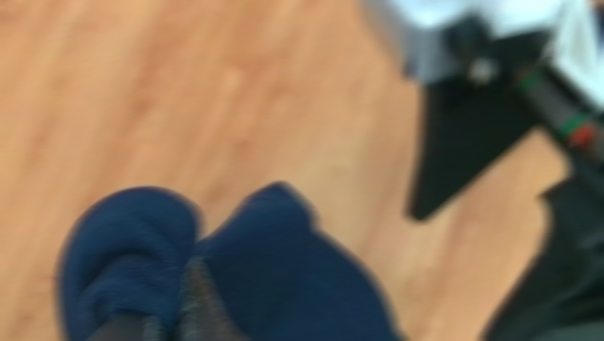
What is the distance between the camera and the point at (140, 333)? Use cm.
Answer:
That's 9.7 cm.
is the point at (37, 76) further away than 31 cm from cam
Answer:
Yep.
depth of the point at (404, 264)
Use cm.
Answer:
Somewhere near 61.1 cm.
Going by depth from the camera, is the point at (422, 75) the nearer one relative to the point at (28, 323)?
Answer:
Yep.
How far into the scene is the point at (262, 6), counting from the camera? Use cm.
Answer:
68.8 cm.
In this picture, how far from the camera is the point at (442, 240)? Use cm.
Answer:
I'd say 61.6 cm.
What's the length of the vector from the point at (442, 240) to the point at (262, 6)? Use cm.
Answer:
My estimate is 27.3 cm.
